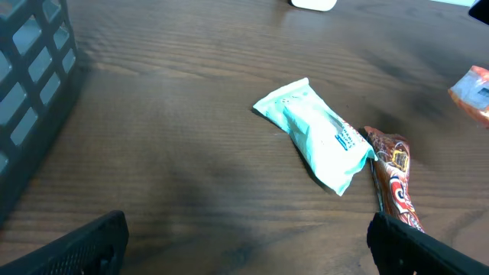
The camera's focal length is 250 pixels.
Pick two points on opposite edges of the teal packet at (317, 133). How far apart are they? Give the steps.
Actual size ≈ 11.7 cm
Edges: (276, 90), (355, 172)
Size in the image = √((355 - 276)² + (172 - 90)²) = 114 px
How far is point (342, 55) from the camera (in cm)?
38.6
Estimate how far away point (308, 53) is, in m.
0.37
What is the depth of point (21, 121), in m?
0.16
